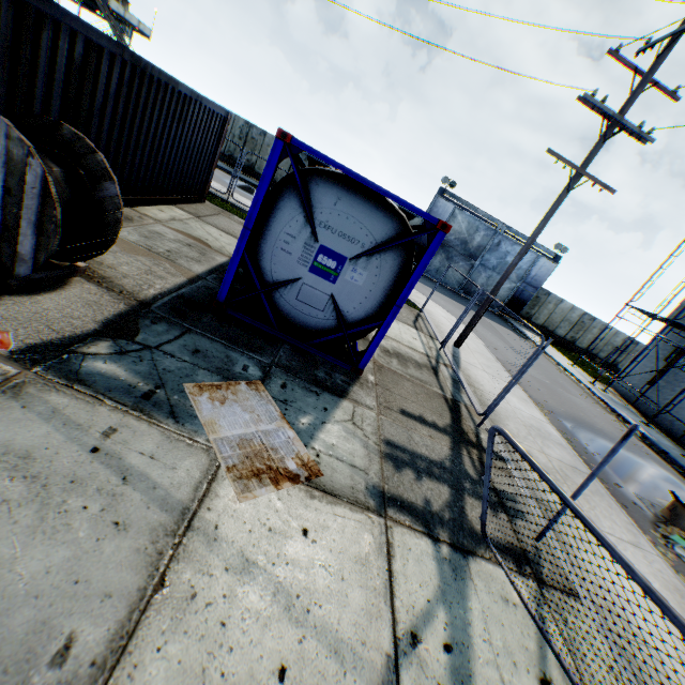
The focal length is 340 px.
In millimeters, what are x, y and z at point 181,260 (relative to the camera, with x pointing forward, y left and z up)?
(7059, 3320, 1687)

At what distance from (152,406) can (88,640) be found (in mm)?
1990

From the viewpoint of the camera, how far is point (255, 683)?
7.00 ft

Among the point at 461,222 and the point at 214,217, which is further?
the point at 461,222

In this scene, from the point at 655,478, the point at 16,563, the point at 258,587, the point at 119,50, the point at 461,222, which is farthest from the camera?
the point at 461,222

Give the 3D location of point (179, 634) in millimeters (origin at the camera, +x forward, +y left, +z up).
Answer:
(2162, 1030, -1841)

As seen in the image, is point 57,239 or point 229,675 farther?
point 57,239

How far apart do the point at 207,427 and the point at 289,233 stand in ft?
10.9

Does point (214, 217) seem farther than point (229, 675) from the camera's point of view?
Yes

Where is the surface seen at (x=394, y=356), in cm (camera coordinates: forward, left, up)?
(818, -124, -35)

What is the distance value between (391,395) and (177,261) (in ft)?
16.5

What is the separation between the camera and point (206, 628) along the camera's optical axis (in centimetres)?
225

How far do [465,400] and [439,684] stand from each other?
5.85 metres

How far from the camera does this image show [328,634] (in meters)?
2.55

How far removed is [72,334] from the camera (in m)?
3.89

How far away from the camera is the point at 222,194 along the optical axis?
14891 millimetres

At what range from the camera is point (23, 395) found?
118 inches

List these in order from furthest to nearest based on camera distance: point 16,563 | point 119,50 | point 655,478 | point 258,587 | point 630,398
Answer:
point 630,398 → point 655,478 → point 119,50 → point 258,587 → point 16,563

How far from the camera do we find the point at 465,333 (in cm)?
1156

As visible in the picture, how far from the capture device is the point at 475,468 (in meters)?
5.60

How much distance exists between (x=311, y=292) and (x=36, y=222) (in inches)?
140

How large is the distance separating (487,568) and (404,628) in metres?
1.52

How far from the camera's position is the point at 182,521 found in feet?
8.99
